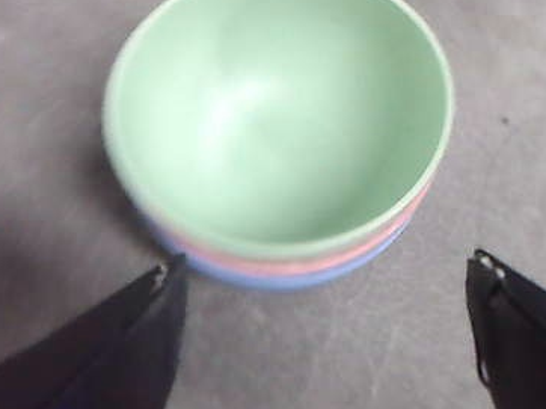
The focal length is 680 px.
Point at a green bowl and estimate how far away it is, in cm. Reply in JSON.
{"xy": [279, 98], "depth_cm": 39.2}
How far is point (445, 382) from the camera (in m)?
0.359
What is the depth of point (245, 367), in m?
0.352
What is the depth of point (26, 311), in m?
0.354
